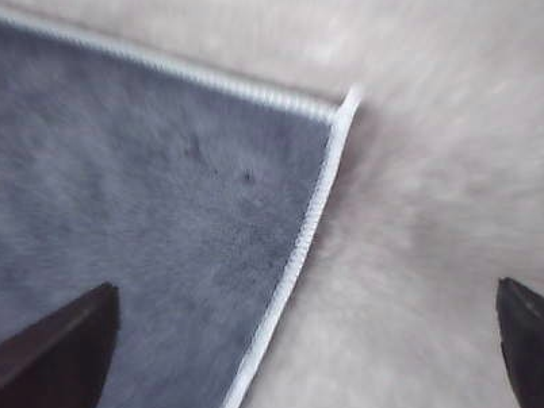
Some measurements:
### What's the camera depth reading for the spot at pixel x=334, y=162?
About 23.6 centimetres

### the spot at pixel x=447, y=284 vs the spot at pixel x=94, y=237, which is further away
The spot at pixel x=94, y=237

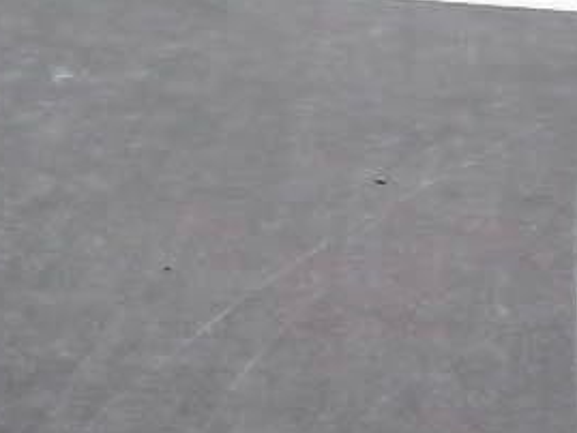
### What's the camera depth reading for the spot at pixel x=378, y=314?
About 35.9 centimetres

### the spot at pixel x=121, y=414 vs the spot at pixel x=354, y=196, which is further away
The spot at pixel x=354, y=196

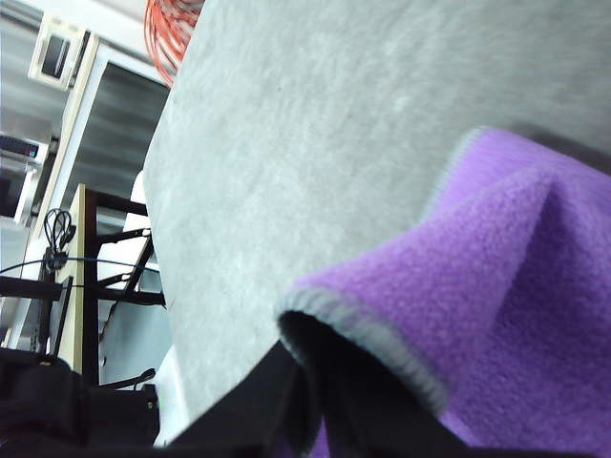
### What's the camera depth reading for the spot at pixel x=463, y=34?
About 20.1 centimetres

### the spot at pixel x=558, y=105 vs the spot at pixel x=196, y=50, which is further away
The spot at pixel x=196, y=50

